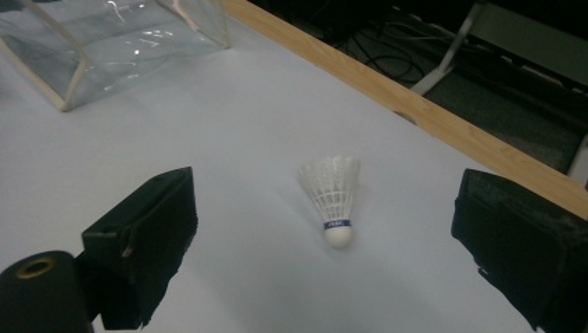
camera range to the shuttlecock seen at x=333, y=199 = 27.7 centimeters.
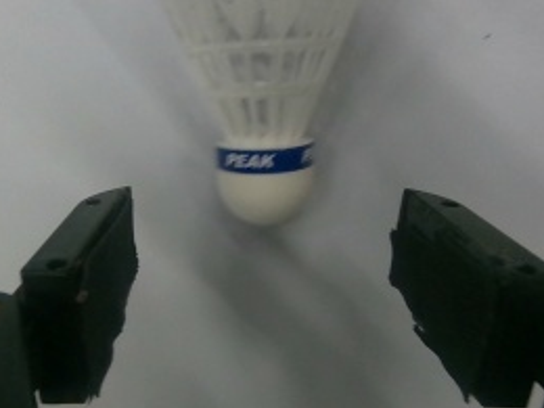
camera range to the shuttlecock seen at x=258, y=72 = 10.1 centimeters.
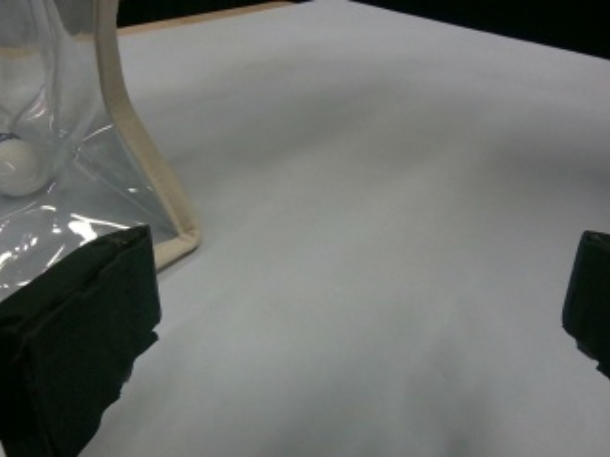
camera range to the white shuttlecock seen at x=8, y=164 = 22.0 centimeters.
